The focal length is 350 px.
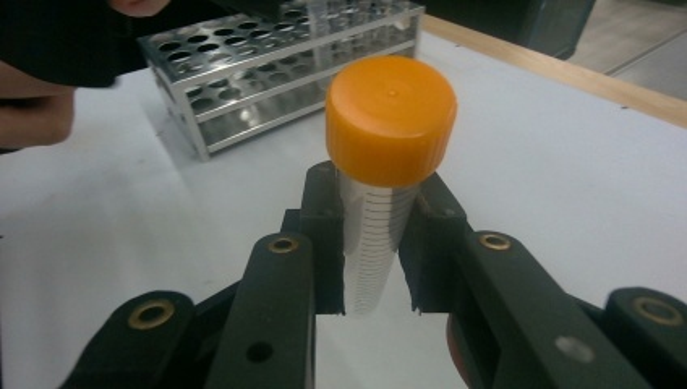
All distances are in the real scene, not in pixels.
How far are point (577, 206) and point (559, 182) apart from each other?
2.5cm

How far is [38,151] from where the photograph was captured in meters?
0.314

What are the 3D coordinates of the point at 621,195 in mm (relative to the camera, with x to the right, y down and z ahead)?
(202, 1, 254)

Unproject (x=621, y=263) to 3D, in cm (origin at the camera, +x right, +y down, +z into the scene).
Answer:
(17.0, 4.2, 21.3)

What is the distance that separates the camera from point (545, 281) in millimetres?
58

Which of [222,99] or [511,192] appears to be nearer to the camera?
[511,192]

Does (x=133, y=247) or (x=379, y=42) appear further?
(x=379, y=42)

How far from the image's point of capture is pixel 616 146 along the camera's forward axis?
292 mm

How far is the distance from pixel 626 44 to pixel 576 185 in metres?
2.498

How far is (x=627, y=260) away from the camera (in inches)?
8.47

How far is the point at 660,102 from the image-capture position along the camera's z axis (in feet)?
1.232

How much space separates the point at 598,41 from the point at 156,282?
2695mm

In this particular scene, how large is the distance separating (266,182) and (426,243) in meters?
0.220

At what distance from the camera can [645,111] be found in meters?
0.366

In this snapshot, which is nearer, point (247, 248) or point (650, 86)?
point (247, 248)

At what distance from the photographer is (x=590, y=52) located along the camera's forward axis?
1.985m

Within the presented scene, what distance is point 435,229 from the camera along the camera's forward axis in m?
0.069
